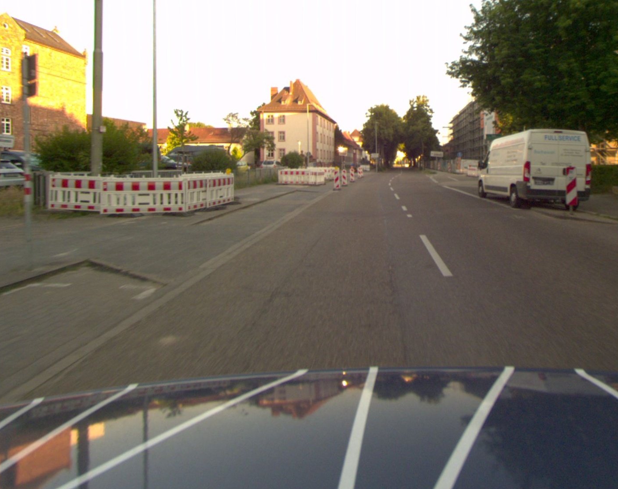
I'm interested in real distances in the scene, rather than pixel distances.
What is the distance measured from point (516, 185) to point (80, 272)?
1116 cm

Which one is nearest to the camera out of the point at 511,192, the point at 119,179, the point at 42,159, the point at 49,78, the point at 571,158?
the point at 571,158

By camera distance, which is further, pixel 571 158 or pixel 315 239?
pixel 571 158

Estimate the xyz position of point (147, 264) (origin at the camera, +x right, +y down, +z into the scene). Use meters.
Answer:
(-2.60, 0.26, 7.48)

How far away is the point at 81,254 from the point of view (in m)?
8.31

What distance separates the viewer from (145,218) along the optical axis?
13011mm

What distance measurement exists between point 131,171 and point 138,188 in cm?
581

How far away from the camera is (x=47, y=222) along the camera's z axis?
1211 centimetres

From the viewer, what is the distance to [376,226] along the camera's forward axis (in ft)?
34.8

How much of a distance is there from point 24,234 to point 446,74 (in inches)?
608

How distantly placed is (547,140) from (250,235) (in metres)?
8.87

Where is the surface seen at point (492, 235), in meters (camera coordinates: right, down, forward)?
(4.09, -0.16, 8.42)

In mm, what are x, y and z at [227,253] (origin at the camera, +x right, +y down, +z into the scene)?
(-1471, 115, 8238)

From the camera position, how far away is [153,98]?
15450 millimetres

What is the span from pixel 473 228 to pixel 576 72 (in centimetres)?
1064

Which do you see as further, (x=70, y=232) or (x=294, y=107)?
(x=294, y=107)

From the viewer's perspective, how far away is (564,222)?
9443 mm

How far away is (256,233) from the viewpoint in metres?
10.2

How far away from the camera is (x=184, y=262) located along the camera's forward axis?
7626 mm

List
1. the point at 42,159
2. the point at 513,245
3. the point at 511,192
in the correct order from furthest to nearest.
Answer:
the point at 42,159, the point at 511,192, the point at 513,245

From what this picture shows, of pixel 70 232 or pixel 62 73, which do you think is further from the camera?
pixel 62 73

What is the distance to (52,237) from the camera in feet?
32.9

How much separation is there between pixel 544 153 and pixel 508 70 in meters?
6.44
